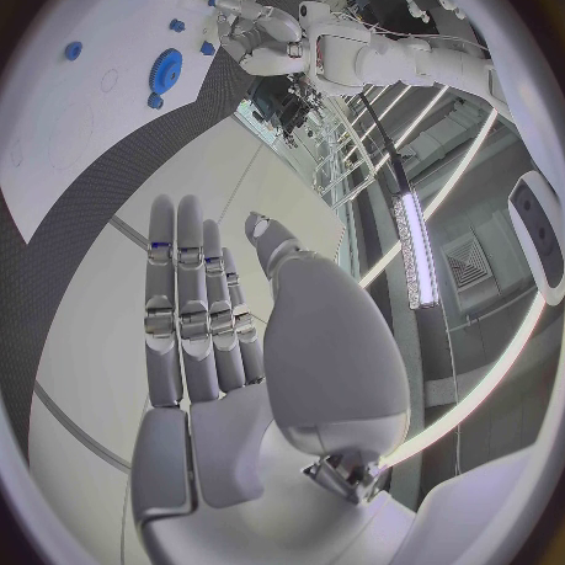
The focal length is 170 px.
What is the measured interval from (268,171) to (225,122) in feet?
1.77

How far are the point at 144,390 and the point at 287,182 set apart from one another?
72.71 inches

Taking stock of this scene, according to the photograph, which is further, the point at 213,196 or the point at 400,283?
the point at 400,283

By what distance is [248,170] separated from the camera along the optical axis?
128.9cm

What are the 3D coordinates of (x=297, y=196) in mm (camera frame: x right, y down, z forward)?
(141, -645, 1483)

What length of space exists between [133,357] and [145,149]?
4.115 ft

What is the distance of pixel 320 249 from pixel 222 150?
1172 millimetres

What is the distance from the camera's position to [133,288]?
981 millimetres

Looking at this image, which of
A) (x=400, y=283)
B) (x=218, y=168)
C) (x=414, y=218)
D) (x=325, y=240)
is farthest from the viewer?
(x=400, y=283)

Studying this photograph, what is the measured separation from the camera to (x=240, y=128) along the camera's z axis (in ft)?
4.00

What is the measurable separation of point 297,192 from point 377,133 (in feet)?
12.08

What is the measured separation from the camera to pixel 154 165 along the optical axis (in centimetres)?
29.7

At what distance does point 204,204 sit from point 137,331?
97.6 cm

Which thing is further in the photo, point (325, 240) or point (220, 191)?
point (325, 240)

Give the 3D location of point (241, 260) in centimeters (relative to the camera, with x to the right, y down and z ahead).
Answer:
(-33.6, -14.7, 135.1)

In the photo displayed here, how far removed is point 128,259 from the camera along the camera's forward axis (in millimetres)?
932

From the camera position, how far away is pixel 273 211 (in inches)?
55.62

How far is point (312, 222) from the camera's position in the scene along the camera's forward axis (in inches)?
61.86

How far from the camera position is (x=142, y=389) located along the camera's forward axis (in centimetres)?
87.9

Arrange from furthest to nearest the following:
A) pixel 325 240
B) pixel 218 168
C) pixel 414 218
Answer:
pixel 325 240 → pixel 218 168 → pixel 414 218

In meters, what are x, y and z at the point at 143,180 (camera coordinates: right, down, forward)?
(-0.327, -0.197, 0.283)

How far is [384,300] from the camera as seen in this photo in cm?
232.2
